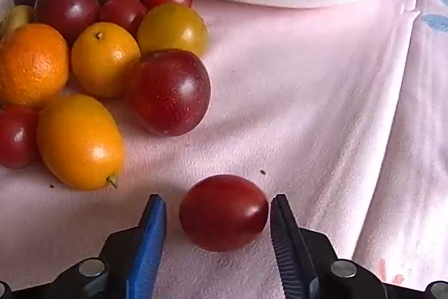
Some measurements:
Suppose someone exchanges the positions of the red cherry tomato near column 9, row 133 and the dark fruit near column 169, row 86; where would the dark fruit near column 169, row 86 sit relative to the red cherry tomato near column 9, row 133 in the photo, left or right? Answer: left
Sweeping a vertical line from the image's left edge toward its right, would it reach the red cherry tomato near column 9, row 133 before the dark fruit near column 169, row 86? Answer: yes
